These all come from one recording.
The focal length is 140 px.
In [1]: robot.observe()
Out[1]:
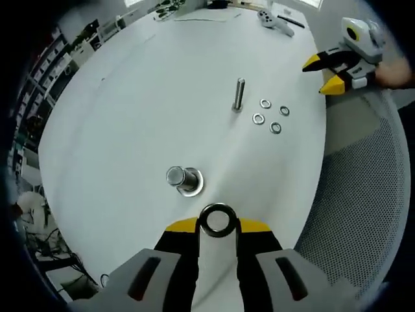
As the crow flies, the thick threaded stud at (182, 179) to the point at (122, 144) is 165mm.
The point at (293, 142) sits 189mm from the camera.
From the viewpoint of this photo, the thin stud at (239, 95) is 172mm away.
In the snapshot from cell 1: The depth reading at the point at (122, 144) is 200mm.
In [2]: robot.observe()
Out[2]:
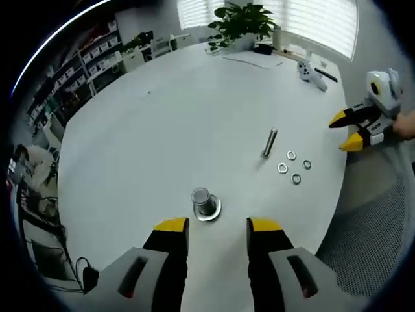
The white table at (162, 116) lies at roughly 311mm from the camera.
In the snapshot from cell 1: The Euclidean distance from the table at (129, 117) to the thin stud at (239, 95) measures 199mm.
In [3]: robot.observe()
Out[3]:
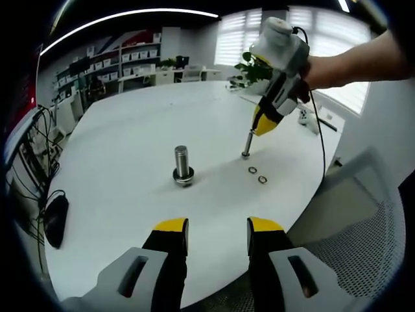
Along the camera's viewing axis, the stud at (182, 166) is 205mm out.
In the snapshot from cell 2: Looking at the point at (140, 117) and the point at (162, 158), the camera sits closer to the point at (162, 158).
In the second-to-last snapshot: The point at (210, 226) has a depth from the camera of 173mm.
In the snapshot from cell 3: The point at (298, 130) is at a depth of 472mm.
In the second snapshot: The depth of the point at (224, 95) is 341mm.
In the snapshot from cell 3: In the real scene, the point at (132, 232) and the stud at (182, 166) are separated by 129mm, point to point.
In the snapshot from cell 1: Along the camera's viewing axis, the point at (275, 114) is 202mm out.
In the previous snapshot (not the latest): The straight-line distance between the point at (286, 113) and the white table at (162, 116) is 302mm.
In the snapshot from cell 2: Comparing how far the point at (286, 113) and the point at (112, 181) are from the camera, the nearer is the point at (112, 181).
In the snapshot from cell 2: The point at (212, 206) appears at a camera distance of 156mm.
